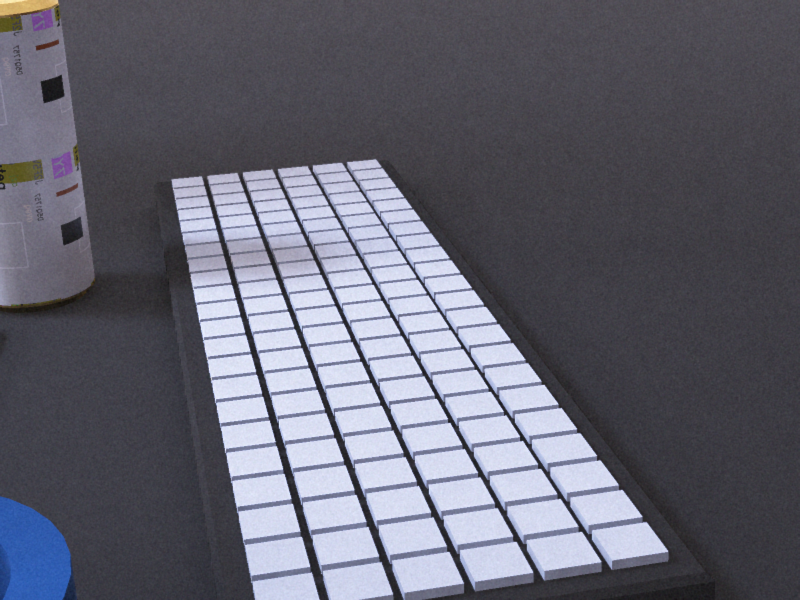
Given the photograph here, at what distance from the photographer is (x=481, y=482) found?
40.9 cm

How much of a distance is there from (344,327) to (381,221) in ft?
0.46

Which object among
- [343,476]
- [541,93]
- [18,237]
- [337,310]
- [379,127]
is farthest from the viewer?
[541,93]

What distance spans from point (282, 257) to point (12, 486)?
0.614 feet

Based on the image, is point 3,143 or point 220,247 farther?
point 220,247

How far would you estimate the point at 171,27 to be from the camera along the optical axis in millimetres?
1265

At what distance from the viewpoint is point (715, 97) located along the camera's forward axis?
0.92 m

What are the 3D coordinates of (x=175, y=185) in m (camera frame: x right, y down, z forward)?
(-0.118, -0.060, 0.718)

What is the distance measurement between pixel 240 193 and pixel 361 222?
84 mm

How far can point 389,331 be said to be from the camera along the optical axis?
1.711ft

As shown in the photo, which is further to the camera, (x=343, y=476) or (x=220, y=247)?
(x=220, y=247)

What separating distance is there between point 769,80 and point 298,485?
65.5 centimetres

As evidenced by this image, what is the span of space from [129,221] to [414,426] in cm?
32.0

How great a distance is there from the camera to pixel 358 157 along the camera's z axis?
2.685 feet

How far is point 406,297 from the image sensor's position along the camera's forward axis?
556 mm

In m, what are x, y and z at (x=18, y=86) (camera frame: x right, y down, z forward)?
(-0.157, -0.088, 0.565)

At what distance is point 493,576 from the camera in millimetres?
362

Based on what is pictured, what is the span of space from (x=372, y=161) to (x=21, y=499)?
13.70 inches

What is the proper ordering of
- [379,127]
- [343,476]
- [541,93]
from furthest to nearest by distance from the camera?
[541,93] > [379,127] > [343,476]

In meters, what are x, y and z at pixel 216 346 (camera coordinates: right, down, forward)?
(-0.069, 0.017, 0.515)

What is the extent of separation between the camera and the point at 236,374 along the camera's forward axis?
491mm

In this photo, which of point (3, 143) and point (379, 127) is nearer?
point (3, 143)

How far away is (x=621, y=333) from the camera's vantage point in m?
0.55
